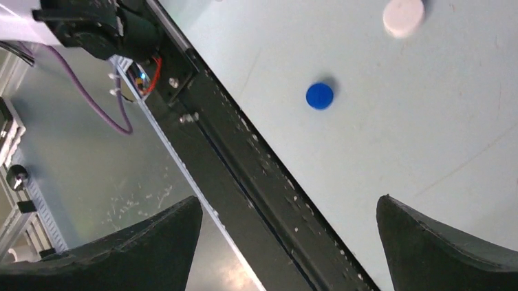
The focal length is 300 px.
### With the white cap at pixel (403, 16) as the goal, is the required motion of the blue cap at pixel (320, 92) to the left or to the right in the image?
right

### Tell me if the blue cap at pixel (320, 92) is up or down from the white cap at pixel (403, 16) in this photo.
down

